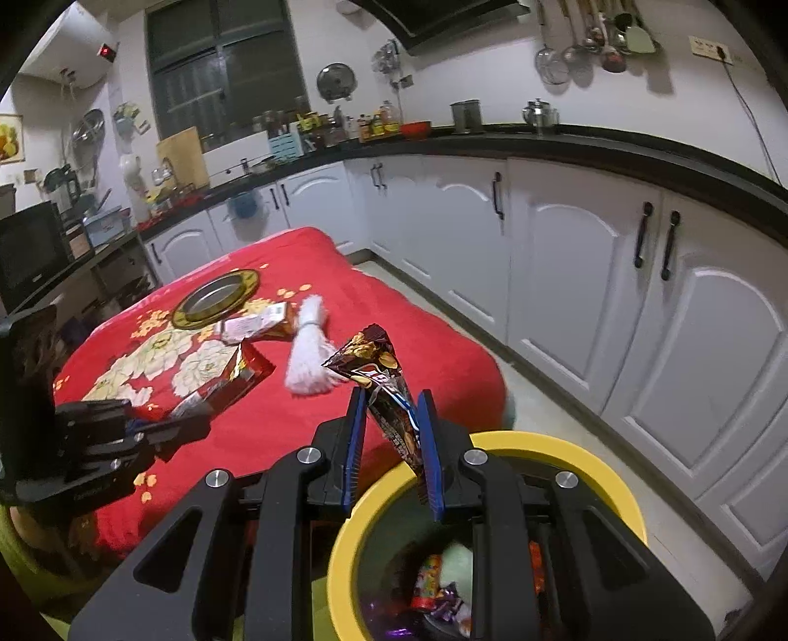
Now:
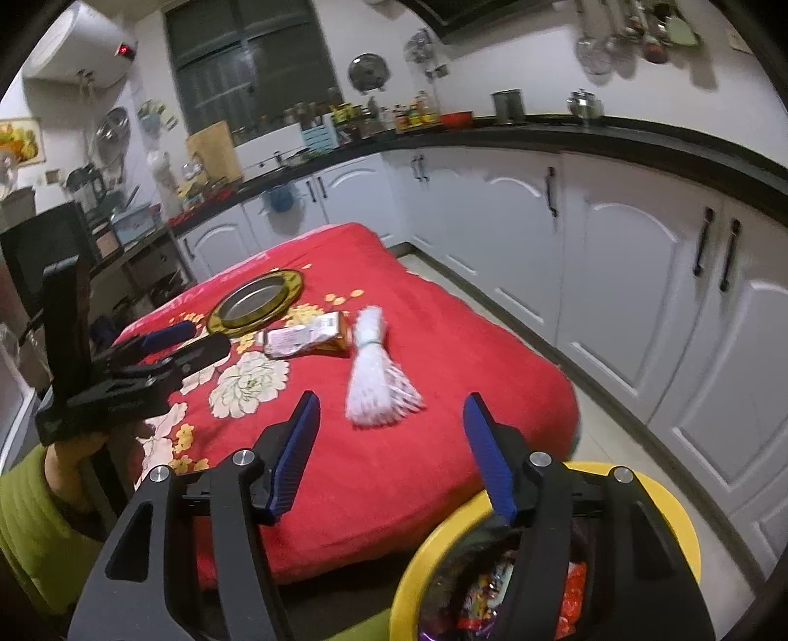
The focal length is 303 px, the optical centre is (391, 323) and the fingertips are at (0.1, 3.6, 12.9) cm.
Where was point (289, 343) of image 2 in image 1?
[243, 330]
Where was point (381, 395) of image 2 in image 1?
[315, 367]
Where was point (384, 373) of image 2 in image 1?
[319, 348]
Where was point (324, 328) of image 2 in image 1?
[273, 315]
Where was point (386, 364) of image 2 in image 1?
[321, 341]
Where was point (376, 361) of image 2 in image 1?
[311, 338]
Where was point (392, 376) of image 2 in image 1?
[326, 351]
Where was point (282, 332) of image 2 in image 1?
[237, 320]
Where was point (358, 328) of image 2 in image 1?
[300, 313]
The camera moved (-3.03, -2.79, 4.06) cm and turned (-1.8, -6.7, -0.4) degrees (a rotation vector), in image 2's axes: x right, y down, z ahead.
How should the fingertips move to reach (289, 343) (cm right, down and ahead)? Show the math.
In image 1: (243, 330)
Lens distortion: small
With the camera's turn undone = (243, 330) rotated by (1.8, 6.7, 0.4) degrees = (285, 319)
Disparity in y = 319 − 343 = -24 px
Pixels from centre = 319 − 323 = -4 px
Depth = (focal length × move down − pixels from centre × move ahead) / disparity = (303 × (-2.79) − (-4) × 4.06) / (-24) = (-845.37 − (-16.24)) / (-24) = -829.13 / (-24) = 34.5 cm
Right of the camera ≈ -12.1 cm
Down from the camera ≈ 2.4 cm
Offset = (right, down, depth) − fingertips = (-12.1, 2.4, 34.5) − (0.1, 3.6, 12.9) = (-12.2, -1.2, 21.6) cm
If I closed now, would that point be between the fingertips? no
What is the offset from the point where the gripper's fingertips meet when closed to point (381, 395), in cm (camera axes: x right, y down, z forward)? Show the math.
In image 1: (315, 367)
Lens distortion: small
With the camera's turn undone = (315, 367) rotated by (1.8, 6.7, 0.4) degrees = (352, 356)
Disparity in y = 356 − 395 = -39 px
Pixels from centre = 356 − 323 = 33 px
Depth = (focal length × move down − pixels from centre × move ahead) / disparity = (303 × (-2.79) − 33 × 4.06) / (-39) = (-845.37 − 133.98) / (-39) = -979.35 / (-39) = 25.1 cm
Right of the camera = (x − centre x) × depth / focal length = (381 − 391) × 25.1 / 303 = -0.8 cm
Down from the camera = (y − centre y) × depth / focal length = (395 − 323) × 25.1 / 303 = 6.0 cm
Offset = (right, down, depth) − fingertips = (-0.8, 6.0, 25.1) − (0.1, 3.6, 12.9) = (-0.9, 2.4, 12.2) cm
If I closed now, would that point be between the fingertips? no
